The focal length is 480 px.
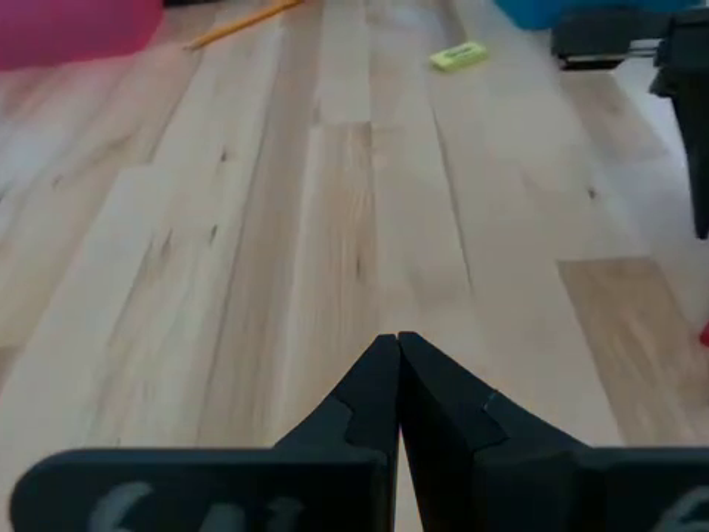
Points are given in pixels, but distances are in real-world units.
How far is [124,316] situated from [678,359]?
9.87 inches

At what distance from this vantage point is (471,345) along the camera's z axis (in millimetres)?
207

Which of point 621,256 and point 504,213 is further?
point 504,213

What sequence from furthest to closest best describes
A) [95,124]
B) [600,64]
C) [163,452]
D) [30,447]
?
1. [95,124]
2. [600,64]
3. [30,447]
4. [163,452]

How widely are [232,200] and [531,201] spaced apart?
175 mm

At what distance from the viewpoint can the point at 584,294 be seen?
21.9 centimetres

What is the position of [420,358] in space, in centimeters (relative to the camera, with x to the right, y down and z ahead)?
(1.2, 1.7, 9.0)

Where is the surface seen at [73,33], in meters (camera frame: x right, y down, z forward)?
(-0.269, -0.223, 0.453)

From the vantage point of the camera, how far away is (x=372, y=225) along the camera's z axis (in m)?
0.266

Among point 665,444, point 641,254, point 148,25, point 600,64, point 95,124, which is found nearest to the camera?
point 665,444

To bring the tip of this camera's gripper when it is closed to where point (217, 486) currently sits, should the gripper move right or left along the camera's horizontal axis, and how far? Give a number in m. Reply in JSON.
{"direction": "left", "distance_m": 0.019}

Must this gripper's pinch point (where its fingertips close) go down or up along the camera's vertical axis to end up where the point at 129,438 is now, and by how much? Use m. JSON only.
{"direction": "down", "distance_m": 0.050}

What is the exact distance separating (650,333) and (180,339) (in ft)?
0.686

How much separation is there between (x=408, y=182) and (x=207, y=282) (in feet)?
0.427

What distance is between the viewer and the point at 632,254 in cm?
23.2

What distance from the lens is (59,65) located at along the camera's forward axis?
0.469 metres

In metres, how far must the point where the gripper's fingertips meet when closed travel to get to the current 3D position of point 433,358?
0.021

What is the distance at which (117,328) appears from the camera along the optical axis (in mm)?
234

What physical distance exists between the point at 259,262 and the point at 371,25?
0.310 meters

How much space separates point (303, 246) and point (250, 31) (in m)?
0.318

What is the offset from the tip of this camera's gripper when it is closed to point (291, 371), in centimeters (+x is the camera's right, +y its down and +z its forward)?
(-3.6, 2.6, 9.8)

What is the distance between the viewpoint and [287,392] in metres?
0.200

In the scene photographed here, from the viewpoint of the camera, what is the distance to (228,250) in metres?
0.264

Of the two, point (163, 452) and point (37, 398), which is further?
point (37, 398)

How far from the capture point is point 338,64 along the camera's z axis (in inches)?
16.00

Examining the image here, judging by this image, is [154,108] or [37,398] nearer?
[37,398]

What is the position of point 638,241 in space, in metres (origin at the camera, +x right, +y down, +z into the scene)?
(0.142, -0.012, 0.238)
